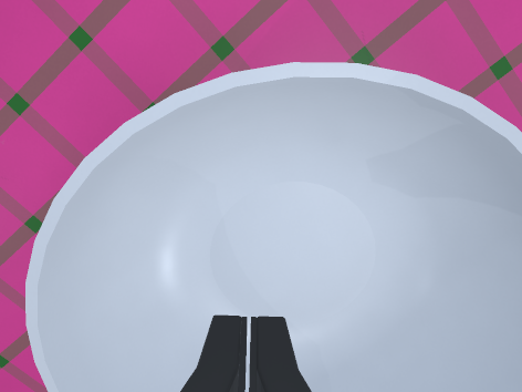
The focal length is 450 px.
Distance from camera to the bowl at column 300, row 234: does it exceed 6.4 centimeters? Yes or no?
Yes.
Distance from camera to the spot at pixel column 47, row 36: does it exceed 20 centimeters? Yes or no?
No.
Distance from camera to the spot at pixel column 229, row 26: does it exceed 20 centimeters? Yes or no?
No.
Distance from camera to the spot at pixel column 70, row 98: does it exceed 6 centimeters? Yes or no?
Yes.
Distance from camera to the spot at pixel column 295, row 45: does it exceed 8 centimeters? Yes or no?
Yes.
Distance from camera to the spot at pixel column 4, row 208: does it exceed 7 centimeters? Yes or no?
Yes.
